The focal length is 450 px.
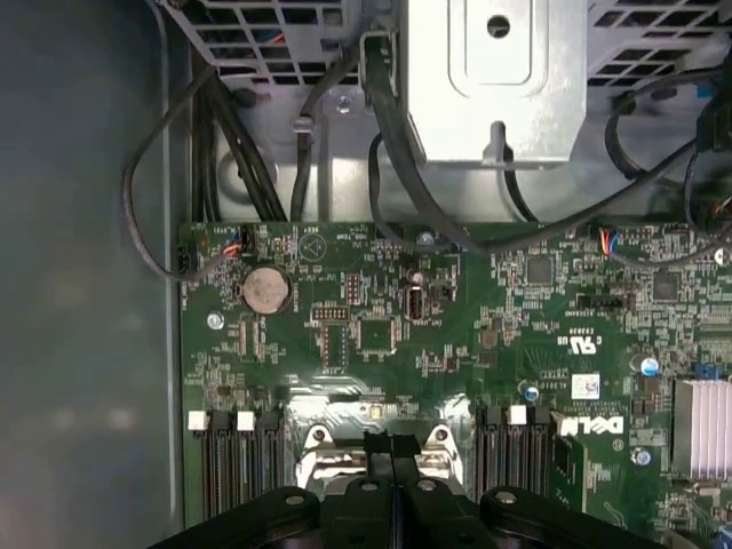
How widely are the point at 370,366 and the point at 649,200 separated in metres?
0.156

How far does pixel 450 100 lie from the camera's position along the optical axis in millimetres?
120

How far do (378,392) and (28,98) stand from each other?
16.4 centimetres

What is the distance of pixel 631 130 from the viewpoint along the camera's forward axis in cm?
21.7

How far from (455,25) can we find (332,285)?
0.118 meters

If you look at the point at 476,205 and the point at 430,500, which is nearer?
the point at 430,500

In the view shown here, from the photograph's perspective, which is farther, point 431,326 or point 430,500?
point 431,326

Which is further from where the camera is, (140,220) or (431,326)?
(431,326)

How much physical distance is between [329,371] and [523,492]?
0.111 m

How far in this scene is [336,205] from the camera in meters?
0.218

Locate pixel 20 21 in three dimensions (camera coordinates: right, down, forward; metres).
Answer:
(-0.087, -0.065, 0.113)

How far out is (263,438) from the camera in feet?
0.677

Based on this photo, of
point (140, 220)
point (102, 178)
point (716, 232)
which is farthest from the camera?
point (716, 232)

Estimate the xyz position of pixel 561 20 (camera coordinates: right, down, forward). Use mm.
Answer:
(52, -70, 120)

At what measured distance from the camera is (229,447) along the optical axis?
206 mm

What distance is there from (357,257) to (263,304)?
1.83 inches

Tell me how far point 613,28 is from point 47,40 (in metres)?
0.177

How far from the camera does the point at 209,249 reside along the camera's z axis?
0.205 metres

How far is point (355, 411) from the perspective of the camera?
20.8 centimetres

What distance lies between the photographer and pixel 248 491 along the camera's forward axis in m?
0.206

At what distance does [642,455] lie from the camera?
0.208 m

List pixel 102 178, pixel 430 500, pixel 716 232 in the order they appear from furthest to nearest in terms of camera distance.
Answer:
pixel 716 232 > pixel 102 178 > pixel 430 500

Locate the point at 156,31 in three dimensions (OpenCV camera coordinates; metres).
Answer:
(-0.087, -0.103, 0.186)
